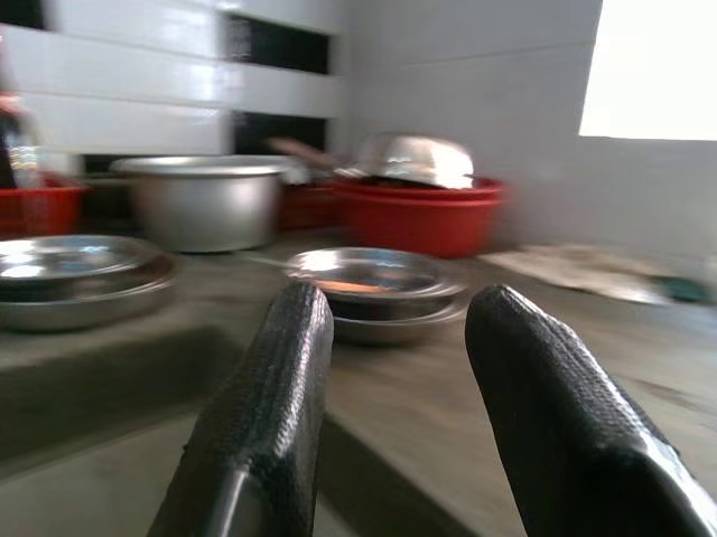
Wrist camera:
The vector from the surface at (152,38) to the surface at (149,425) has a length of 744 mm.
Measured point to point, the surface at (103,351) and the surface at (337,256) are 236 mm apart.
When the surface at (392,135) and the surface at (149,425) are compared by distance to the camera, the closer is the surface at (149,425).
From the viewpoint of this photo, the surface at (337,256) is 493 mm away.
Of the surface at (103,351) and the surface at (152,38), the lower depth value goes to the surface at (103,351).
